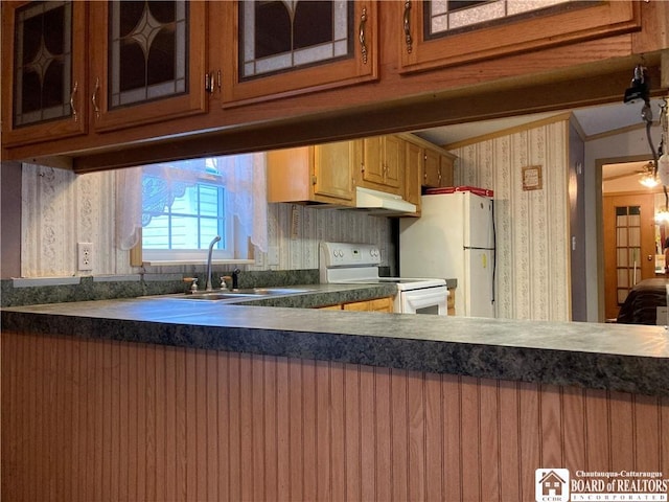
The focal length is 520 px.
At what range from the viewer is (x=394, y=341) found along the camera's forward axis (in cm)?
98

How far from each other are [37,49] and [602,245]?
563cm

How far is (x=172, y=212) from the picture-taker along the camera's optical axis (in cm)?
266

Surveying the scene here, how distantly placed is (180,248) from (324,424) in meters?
1.79

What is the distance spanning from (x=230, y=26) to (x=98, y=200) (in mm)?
1090

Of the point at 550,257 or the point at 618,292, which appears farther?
the point at 618,292

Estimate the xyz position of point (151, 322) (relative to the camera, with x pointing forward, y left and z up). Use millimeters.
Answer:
(1347, 477, -186)

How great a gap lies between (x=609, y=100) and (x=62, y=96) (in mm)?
1673

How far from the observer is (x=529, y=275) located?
4.68 meters

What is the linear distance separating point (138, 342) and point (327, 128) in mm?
796

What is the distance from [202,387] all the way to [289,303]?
94cm

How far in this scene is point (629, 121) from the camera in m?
5.21

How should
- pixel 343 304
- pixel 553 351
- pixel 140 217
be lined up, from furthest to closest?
pixel 343 304 → pixel 140 217 → pixel 553 351

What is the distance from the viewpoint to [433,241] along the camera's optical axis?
429cm

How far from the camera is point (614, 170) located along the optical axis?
290 inches

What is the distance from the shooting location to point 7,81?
1895 millimetres

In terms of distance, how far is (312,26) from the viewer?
1260mm

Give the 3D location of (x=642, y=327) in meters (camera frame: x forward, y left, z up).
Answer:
(1.04, -0.62, -0.15)

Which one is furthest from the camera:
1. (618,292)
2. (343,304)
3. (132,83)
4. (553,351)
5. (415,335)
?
(618,292)

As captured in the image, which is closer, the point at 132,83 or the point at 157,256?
the point at 132,83

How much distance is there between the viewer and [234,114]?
4.62 ft

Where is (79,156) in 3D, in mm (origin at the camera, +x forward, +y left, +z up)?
(2035, 1001, 372)

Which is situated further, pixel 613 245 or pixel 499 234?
pixel 613 245
